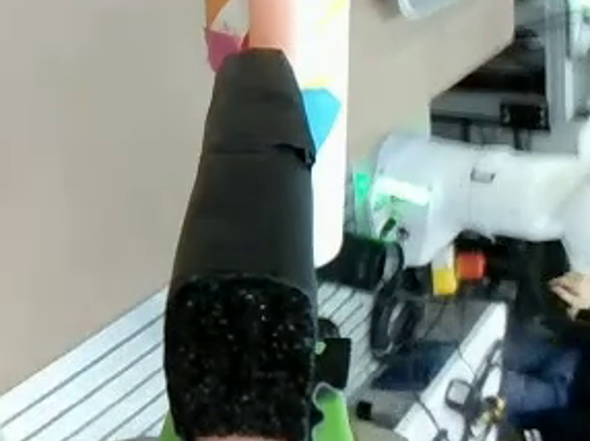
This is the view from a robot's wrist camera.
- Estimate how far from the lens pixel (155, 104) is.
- About 20.1 inches
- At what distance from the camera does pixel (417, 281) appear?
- About 48.7 inches
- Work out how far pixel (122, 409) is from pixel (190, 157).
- About 12.1 inches
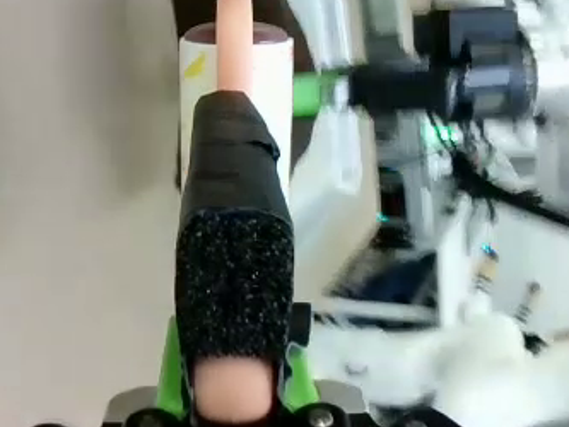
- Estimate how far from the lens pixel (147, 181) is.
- About 19.6 inches
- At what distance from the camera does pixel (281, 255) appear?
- About 3.6 inches
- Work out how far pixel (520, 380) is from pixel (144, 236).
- About 22.9 inches
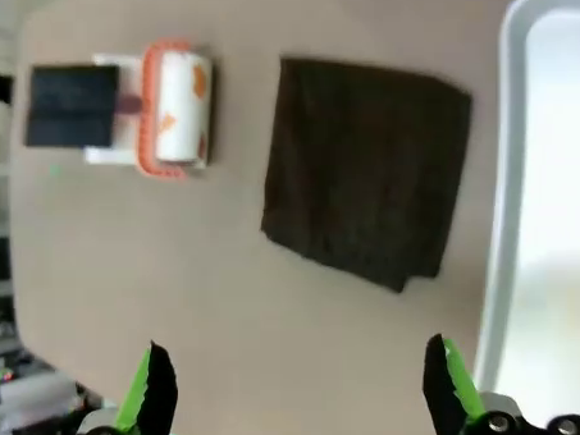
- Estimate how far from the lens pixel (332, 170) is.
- About 14.8 inches
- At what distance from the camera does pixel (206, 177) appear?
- About 18.2 inches
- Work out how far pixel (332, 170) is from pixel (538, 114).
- About 6.6 inches
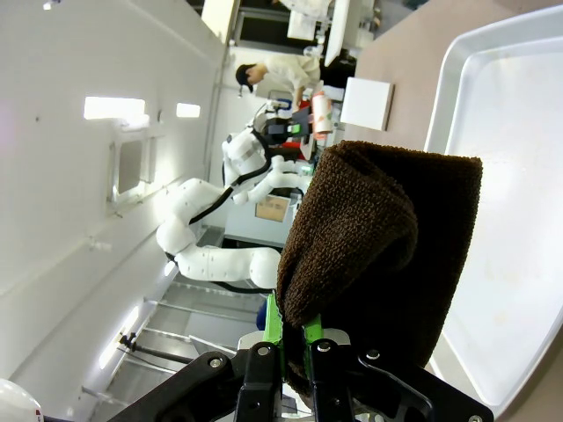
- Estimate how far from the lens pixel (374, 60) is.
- About 32.4 inches
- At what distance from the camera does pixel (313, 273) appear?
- About 4.4 inches
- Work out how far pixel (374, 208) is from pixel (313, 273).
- About 1.2 inches
